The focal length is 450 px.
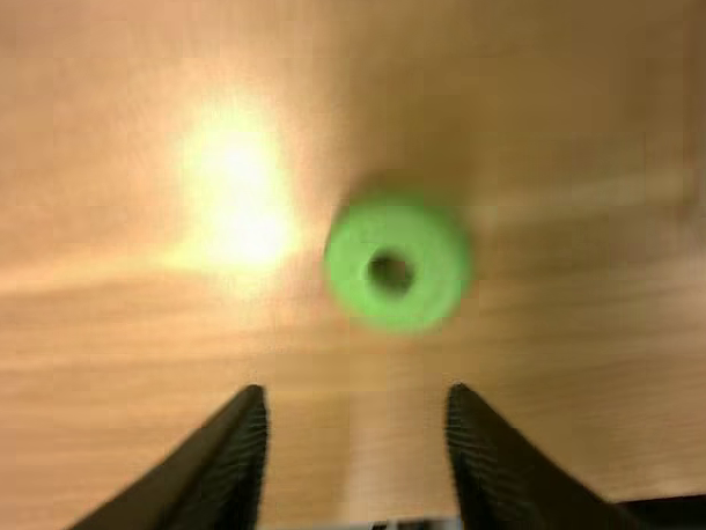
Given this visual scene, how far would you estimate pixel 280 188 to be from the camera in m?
0.17

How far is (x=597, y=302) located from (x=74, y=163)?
21.2 centimetres

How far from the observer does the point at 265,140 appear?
0.16 m

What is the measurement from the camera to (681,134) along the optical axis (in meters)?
0.16

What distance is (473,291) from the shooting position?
186 millimetres

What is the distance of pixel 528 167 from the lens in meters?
0.16

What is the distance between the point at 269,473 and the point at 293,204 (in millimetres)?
150

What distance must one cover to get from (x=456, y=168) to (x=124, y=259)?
13.5 centimetres

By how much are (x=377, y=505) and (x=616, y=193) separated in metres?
0.20

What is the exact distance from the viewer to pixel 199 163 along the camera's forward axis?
0.16m

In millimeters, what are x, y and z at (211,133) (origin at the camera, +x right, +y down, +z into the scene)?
(-50, -46, 158)

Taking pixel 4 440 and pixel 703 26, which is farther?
pixel 4 440

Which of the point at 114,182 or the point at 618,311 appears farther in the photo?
the point at 618,311

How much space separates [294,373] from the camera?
0.678 feet

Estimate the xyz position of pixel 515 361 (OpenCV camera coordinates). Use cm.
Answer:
(7.3, 4.3, 20.3)

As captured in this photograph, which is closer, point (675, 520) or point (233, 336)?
point (233, 336)

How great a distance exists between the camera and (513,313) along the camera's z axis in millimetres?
191
